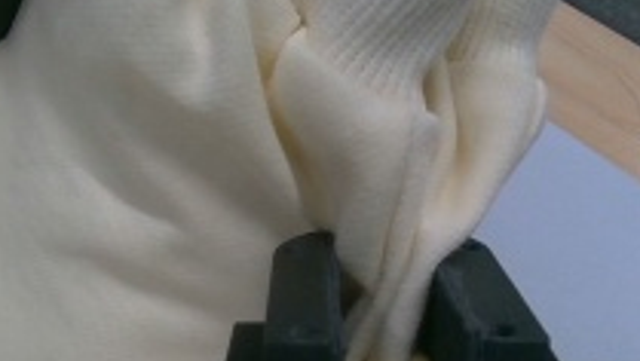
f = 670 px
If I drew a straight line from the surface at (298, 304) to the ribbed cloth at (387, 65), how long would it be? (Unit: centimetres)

3.6

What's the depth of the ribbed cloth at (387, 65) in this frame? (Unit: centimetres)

9.4

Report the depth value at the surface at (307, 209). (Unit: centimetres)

10.3

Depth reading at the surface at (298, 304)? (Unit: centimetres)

8.1

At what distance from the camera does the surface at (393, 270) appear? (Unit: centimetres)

9.2

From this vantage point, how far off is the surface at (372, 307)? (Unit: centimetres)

9.2

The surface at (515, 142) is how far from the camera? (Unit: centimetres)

9.9

